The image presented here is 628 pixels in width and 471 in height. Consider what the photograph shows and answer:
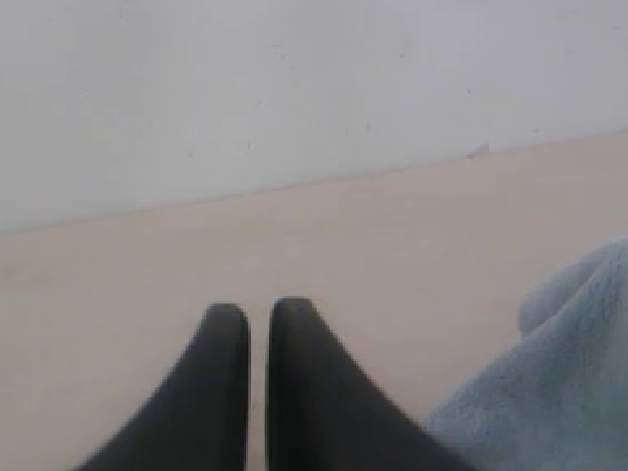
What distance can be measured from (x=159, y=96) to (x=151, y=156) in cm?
5.5

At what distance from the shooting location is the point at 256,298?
55.7 centimetres

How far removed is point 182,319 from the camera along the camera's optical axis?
53.9 cm

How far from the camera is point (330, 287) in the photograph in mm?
564

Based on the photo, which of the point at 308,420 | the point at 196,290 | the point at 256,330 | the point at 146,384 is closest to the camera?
the point at 308,420

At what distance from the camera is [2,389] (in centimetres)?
48.3

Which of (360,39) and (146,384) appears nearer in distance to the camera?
(146,384)

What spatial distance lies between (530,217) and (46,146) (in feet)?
1.303

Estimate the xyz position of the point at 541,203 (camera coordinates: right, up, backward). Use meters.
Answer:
(0.185, 0.027, -0.667)

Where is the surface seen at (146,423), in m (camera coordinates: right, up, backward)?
(-0.017, -0.019, -0.082)

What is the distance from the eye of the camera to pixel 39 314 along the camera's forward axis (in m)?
0.555

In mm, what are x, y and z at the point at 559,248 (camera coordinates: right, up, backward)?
(178, -9, -599)

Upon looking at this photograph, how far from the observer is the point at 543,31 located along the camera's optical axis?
0.724 meters

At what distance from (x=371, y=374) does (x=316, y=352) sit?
1.254 ft

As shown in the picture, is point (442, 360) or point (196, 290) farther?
point (196, 290)

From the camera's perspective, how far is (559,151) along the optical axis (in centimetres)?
76.4

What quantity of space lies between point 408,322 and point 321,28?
0.911 feet

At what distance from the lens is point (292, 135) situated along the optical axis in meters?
0.705

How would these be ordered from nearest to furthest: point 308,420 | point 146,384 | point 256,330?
point 308,420
point 256,330
point 146,384

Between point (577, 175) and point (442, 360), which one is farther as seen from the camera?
point (577, 175)

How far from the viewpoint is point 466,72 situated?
0.723 metres

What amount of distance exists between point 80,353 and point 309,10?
33.5cm

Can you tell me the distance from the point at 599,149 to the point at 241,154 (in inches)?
13.16
